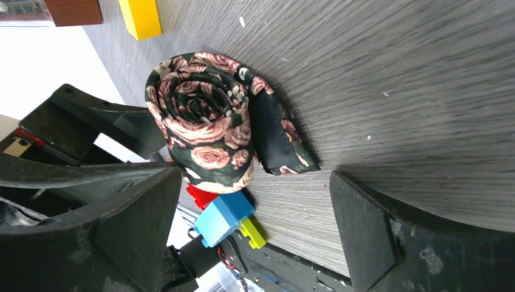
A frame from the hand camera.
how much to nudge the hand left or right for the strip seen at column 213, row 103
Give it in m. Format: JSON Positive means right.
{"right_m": -0.027}
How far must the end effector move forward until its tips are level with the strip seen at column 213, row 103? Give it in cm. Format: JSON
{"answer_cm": 5.1}
